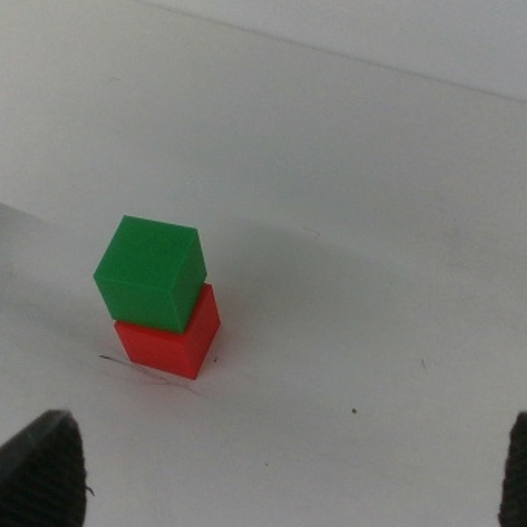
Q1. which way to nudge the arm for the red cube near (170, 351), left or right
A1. For the red cube near (170, 351), it's left.

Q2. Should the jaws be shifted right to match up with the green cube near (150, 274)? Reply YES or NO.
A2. NO

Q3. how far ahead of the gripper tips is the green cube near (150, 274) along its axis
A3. Estimated 11.2 in.

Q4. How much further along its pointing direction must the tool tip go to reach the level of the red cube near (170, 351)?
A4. Estimated 12.2 in.

